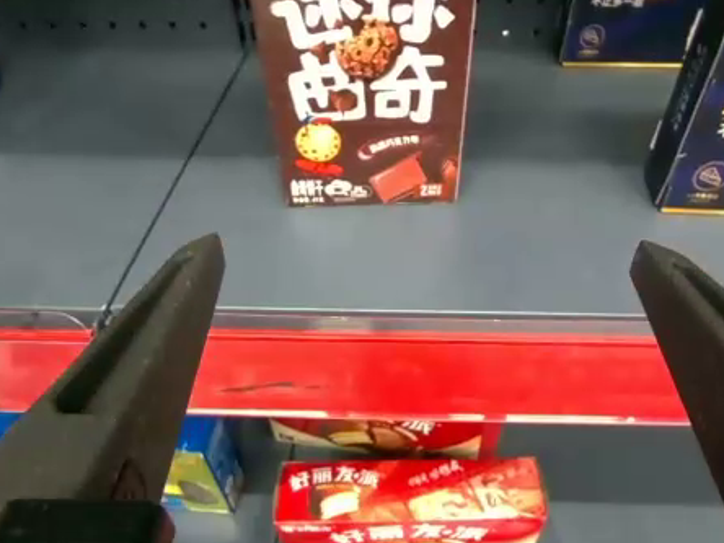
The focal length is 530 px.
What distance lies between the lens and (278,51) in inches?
8.84

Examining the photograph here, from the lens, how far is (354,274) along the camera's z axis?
24.5cm

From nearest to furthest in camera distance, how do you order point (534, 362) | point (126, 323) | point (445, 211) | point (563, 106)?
1. point (126, 323)
2. point (534, 362)
3. point (445, 211)
4. point (563, 106)

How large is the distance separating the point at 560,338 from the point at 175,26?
386mm

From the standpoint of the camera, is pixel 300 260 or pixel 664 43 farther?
pixel 664 43

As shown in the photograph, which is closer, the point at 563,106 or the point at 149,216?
the point at 149,216

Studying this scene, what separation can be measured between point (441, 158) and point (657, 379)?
14.1 cm

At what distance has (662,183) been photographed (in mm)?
261

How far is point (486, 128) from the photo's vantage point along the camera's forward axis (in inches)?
13.26

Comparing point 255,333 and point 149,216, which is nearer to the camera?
point 255,333

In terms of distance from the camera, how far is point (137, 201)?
0.965 ft

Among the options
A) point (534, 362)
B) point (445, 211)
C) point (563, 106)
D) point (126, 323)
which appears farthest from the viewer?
point (563, 106)

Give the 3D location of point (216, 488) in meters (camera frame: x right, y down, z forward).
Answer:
(-0.143, 0.216, 0.540)

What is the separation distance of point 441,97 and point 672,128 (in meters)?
0.118

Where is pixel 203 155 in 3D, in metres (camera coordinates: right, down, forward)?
(-0.093, -0.069, 0.323)

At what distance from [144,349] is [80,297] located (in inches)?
7.01

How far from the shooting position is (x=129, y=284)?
24.9 centimetres

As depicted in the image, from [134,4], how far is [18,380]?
31.1cm

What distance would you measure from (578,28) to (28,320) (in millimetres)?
391

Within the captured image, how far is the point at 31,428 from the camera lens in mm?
76

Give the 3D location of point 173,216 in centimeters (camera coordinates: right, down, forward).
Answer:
(-9.7, -2.9, 28.3)

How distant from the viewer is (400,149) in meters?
0.258

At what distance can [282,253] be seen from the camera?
257 mm
